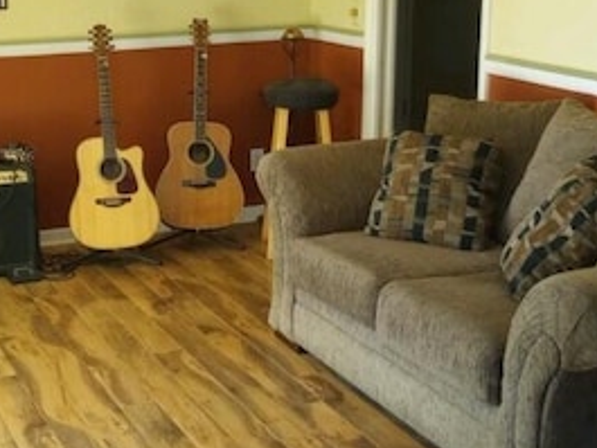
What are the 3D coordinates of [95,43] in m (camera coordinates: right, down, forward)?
(-0.89, -0.79, 5.08)

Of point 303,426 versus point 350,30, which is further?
point 350,30

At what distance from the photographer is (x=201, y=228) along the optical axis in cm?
535

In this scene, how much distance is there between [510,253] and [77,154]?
2288mm

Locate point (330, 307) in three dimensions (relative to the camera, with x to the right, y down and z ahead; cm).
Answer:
(10, 27, 381)

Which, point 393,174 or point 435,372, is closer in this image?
point 435,372

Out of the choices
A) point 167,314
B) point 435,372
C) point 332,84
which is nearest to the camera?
point 435,372

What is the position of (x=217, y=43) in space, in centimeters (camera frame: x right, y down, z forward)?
(-39, -86, 559)

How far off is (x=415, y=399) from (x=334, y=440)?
0.28m

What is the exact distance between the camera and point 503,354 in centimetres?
301

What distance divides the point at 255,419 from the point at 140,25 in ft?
8.01

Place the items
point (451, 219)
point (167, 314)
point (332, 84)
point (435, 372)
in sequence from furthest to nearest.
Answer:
point (332, 84) → point (167, 314) → point (451, 219) → point (435, 372)

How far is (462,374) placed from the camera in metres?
3.10

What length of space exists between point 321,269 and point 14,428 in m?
1.08

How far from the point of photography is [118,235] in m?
5.01

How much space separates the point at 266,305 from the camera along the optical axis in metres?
4.65

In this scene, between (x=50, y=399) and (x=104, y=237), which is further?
(x=104, y=237)

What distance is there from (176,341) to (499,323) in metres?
1.50

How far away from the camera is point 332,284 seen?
12.2ft

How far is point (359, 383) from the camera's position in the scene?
3697 millimetres

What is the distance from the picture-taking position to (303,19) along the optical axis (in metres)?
5.77

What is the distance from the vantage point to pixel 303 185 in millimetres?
4002

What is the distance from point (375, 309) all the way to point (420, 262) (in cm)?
25
